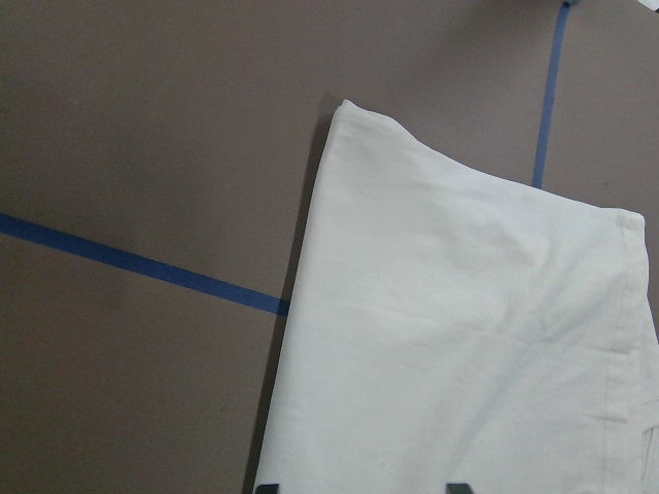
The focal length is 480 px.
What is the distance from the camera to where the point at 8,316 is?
0.816 ft

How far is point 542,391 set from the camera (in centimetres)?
35.8

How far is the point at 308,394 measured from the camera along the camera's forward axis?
0.297 meters

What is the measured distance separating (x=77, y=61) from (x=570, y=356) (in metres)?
0.401

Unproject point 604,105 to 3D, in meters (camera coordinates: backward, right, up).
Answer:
(-0.443, 0.255, 0.134)

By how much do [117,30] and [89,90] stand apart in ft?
0.146

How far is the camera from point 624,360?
1.276 ft

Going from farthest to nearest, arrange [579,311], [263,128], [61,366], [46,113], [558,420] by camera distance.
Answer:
[579,311] > [558,420] > [263,128] > [46,113] > [61,366]

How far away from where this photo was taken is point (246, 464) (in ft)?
0.911

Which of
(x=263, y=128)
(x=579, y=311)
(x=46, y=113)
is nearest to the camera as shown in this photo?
(x=46, y=113)

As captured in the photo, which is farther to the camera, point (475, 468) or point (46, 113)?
point (475, 468)

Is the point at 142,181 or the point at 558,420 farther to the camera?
the point at 558,420

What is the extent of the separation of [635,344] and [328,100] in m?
0.322

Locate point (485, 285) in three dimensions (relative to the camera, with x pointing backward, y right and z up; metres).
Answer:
(-0.360, 0.117, -0.027)

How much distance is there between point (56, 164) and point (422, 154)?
0.795 feet

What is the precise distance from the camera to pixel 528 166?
0.395 m

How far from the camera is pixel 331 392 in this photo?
0.992ft

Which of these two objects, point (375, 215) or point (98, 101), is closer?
point (98, 101)

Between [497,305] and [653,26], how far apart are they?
14.45 inches

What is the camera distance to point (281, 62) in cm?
33.1

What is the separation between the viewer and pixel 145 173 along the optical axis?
0.287 m

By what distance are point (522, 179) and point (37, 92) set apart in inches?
13.63

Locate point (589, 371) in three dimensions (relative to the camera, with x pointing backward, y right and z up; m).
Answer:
(-0.376, 0.204, -0.095)
